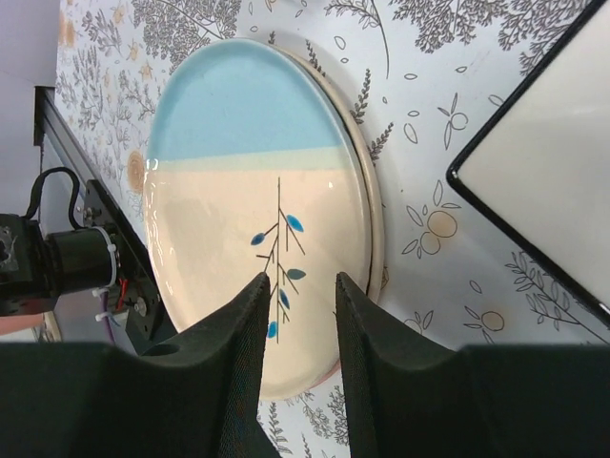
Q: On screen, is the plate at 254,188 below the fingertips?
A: no
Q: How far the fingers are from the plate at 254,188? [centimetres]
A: approx 7.8 centimetres
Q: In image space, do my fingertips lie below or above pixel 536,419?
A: above
